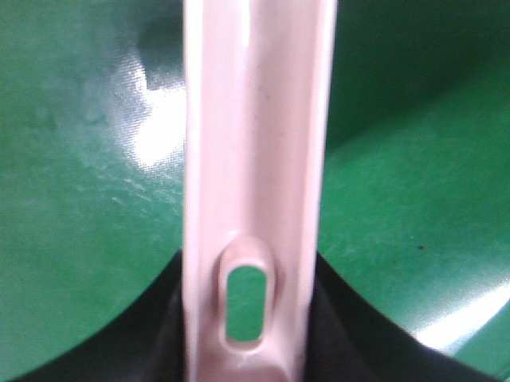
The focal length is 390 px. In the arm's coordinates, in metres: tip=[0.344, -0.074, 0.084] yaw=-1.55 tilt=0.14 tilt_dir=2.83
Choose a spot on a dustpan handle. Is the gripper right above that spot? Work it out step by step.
Dustpan handle: at (257, 55)
Spot straight below the gripper: (250, 169)
Error right in the picture ~ 0.001 m
Error up in the picture ~ 0.062 m
Picture right, in the arm's axes = (cos(yaw), sin(yaw)) = (cos(-1.55), sin(-1.55)) = (0.021, -1.000)
Picture up, in the arm's axes = (-sin(yaw), cos(yaw)) = (1.000, 0.021)
Move = error right * picture right + error up * picture up = 0.001 * (0.021, -1.000) + 0.062 * (1.000, 0.021) = (0.062, 0.000) m
Goal = tip + move = (0.344, -0.074) + (0.062, 0.000) = (0.406, -0.074) m
Distance to move = sqrt(0.062**2 + 0.000**2) = 0.062 m
Lined up (within 0.02 m)? 0.062 >= 0.02, so no
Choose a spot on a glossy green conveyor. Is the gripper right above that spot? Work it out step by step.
Glossy green conveyor: at (415, 219)
Spot straight below the gripper: (250, 169)
Error right in the picture ~ 0.079 m
Error up in the picture ~ -0.022 m
Picture right, in the arm's axes = (cos(yaw), sin(yaw)) = (cos(-1.55), sin(-1.55)) = (0.021, -1.000)
Picture up, in the arm's axes = (-sin(yaw), cos(yaw)) = (1.000, 0.021)
Move = error right * picture right + error up * picture up = 0.079 * (0.021, -1.000) + (-0.022) * (1.000, 0.021) = (-0.020, -0.079) m
Goal = tip + move = (0.344, -0.074) + (-0.020, -0.079) = (0.324, -0.153) m
Distance to move = sqrt((-0.020)**2 + (-0.079)**2) = 0.081 m
Lined up (within 0.02 m)? 0.081 >= 0.02, so no
